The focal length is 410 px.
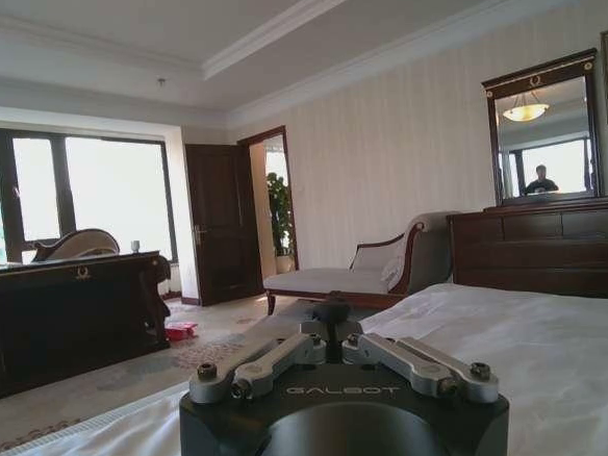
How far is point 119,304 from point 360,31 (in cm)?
295.5

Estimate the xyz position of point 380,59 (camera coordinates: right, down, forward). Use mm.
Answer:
(712, -1564, 3792)

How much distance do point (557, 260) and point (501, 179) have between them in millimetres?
828

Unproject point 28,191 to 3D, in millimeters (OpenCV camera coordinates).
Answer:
(-3120, -420, 4623)

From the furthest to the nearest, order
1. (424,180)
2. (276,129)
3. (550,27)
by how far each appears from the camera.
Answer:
(276,129), (424,180), (550,27)

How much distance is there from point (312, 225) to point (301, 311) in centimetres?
98.6

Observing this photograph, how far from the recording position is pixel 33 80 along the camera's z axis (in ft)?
12.182

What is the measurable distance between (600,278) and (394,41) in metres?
2.500

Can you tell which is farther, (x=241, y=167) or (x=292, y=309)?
(x=241, y=167)

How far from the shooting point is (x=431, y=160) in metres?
3.526

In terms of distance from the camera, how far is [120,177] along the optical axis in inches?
207.75

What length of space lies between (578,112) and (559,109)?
0.385ft

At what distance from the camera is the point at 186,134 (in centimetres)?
490.3

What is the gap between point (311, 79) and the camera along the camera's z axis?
14.260 ft

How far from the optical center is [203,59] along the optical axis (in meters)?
3.916

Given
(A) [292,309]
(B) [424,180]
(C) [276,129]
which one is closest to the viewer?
(B) [424,180]

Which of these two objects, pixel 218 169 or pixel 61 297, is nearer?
pixel 61 297

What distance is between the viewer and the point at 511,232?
105.61 inches

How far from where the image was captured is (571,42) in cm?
275.8

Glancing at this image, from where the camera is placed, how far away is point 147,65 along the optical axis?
3702 millimetres

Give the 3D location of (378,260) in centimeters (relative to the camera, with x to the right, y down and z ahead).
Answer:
(69.5, 30.6, 379.2)

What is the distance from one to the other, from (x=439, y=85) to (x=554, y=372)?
3.167 m
